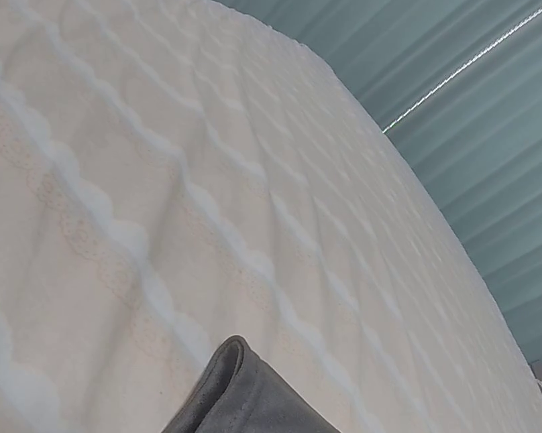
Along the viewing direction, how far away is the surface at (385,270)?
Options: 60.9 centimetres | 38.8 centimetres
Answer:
38.8 centimetres
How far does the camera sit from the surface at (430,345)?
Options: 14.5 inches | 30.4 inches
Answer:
14.5 inches
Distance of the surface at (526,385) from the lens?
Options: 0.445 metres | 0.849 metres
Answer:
0.849 metres
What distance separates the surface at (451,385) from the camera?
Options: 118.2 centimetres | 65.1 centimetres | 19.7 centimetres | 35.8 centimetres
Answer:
35.8 centimetres
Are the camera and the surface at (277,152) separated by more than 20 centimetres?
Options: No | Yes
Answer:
Yes
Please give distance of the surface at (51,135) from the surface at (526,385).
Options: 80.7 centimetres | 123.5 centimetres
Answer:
123.5 centimetres
